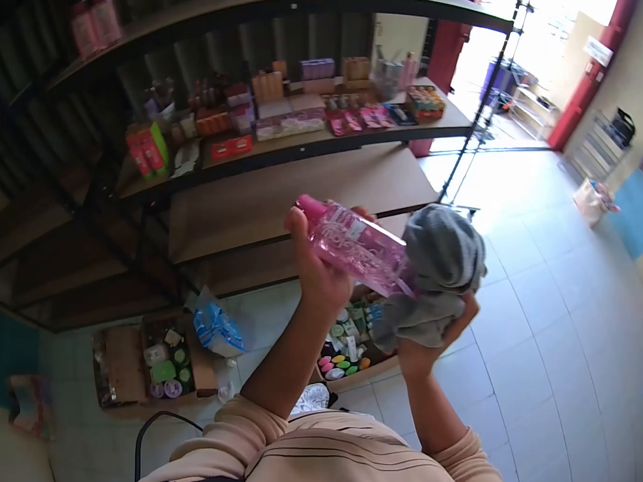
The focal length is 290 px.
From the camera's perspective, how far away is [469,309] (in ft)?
0.79

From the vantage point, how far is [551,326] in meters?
1.24

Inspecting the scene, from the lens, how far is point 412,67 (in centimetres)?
87.0

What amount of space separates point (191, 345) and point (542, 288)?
78.91 inches

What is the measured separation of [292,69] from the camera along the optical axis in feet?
4.06

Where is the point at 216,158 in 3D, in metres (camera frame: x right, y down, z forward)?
(-0.293, -0.234, 0.742)

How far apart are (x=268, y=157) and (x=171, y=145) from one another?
2.754 feet

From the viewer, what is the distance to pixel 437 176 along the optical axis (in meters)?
1.98

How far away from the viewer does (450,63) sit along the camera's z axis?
1261 millimetres

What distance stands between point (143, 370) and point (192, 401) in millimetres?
289

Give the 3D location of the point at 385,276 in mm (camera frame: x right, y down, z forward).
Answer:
(63, 34, 273)

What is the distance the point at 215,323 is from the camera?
1.04 meters

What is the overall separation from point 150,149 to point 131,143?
0.06m

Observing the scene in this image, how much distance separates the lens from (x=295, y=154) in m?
1.59

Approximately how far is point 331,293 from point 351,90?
0.86 m

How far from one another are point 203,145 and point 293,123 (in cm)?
27.9

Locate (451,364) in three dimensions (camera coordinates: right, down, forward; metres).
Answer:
(0.604, 0.567, 1.144)

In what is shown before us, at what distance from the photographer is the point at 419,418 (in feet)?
0.99
